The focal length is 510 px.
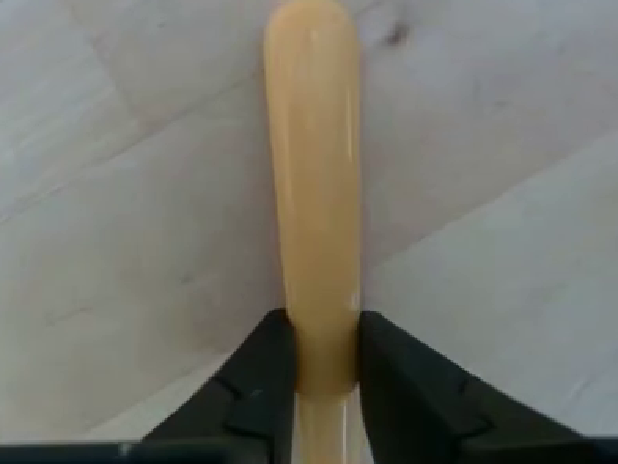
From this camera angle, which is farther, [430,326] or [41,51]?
[430,326]

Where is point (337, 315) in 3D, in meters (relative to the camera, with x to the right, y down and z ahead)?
(0.005, 0.015, 0.092)

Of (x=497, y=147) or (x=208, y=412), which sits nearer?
(x=208, y=412)

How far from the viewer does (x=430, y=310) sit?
0.100 metres

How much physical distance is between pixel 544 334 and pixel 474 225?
0.093ft

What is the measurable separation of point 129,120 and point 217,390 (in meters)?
0.047

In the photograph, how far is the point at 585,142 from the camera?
0.095 meters

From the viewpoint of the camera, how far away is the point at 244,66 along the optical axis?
8.4 cm

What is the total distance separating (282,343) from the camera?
8.8cm

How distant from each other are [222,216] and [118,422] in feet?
0.155

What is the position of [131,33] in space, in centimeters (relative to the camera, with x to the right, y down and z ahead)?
(-2.9, -3.2, 8.1)

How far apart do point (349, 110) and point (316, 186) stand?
0.014m

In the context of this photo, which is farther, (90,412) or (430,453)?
(90,412)

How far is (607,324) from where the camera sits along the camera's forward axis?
0.106 m

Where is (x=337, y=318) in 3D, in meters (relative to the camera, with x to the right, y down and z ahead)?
(0.005, 0.016, 0.093)

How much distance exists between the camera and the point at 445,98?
0.296 feet

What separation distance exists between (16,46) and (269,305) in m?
0.061

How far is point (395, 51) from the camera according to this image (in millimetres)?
87

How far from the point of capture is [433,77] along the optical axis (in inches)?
3.51

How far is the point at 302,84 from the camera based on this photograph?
0.084 m

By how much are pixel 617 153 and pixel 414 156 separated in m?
0.038
